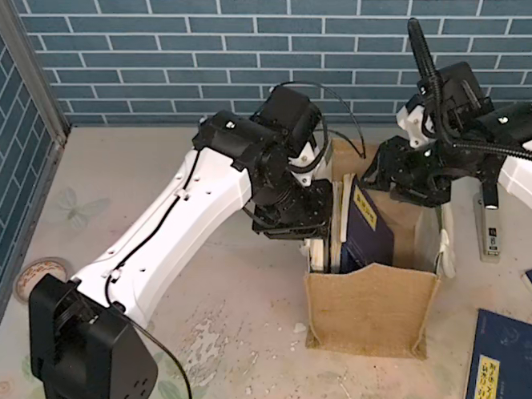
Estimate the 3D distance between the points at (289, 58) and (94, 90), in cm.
41.0
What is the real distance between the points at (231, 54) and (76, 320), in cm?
70.7
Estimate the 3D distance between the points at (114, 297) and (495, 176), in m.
0.391
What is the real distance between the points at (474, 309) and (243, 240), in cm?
41.1
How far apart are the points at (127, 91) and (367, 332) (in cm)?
69.7
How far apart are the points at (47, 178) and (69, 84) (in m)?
0.197
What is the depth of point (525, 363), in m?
0.905
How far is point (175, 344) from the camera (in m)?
0.928
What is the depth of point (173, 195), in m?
0.538
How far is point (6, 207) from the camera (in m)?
1.079
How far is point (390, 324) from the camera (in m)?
0.886
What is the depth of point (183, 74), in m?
1.160
